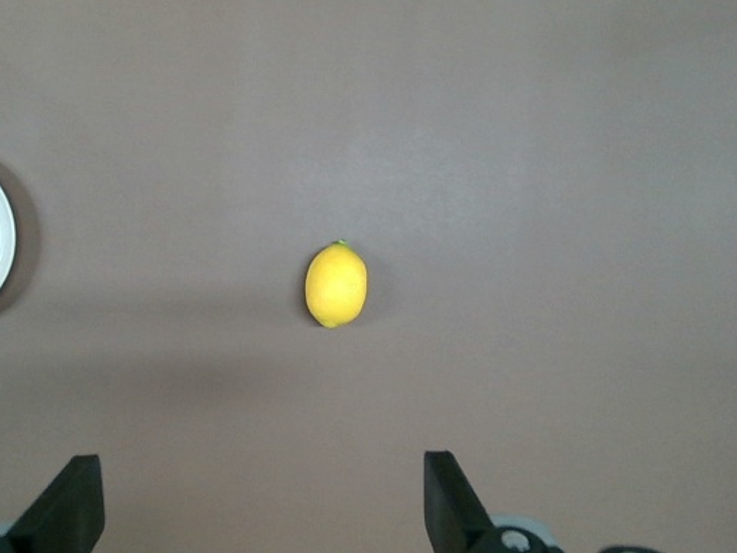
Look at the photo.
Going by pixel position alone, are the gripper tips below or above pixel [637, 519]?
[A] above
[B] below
A
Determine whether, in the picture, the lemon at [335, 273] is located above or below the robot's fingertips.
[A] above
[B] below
A
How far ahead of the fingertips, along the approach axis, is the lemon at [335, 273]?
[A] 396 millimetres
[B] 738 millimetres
A
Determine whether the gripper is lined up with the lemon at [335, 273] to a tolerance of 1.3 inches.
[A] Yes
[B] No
B
